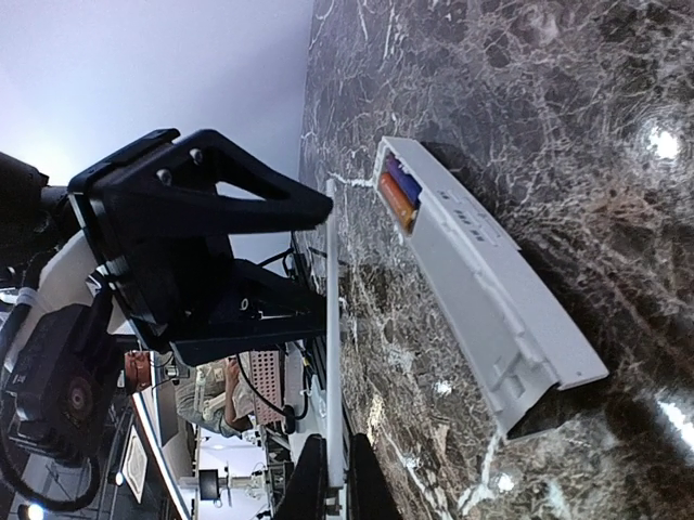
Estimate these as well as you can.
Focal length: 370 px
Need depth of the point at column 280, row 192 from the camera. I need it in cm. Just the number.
13.8

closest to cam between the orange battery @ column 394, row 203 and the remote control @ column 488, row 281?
remote control

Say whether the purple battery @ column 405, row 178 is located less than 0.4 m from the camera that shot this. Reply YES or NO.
YES.

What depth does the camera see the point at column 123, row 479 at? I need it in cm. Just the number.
388.0

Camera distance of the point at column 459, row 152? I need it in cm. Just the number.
15.2

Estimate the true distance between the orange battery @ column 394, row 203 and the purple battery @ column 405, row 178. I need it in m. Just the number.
0.015

